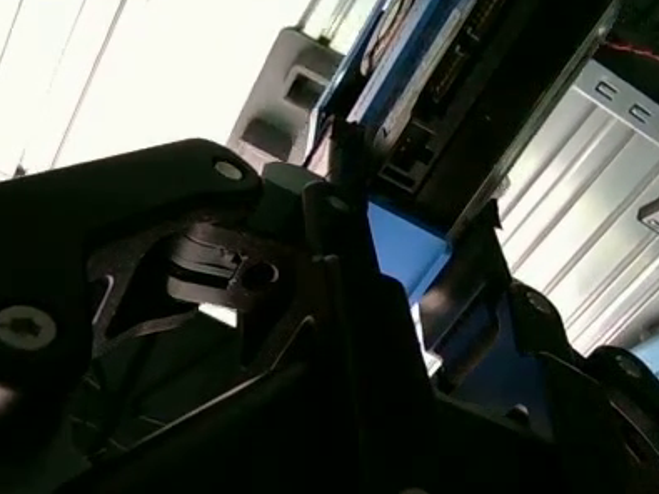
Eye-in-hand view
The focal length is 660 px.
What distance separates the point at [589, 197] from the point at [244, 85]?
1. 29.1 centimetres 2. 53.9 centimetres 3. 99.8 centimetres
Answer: 1
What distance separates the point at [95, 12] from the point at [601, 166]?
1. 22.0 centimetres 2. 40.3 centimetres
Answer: 2
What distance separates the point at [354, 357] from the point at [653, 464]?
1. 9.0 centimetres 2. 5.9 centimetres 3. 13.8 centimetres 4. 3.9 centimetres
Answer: 2
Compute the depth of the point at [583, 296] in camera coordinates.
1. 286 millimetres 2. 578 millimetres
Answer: 2
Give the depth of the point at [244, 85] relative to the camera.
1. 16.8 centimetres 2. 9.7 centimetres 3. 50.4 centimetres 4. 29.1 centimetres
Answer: 3
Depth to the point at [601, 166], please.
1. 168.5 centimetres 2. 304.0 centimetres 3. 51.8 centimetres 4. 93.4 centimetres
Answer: 3
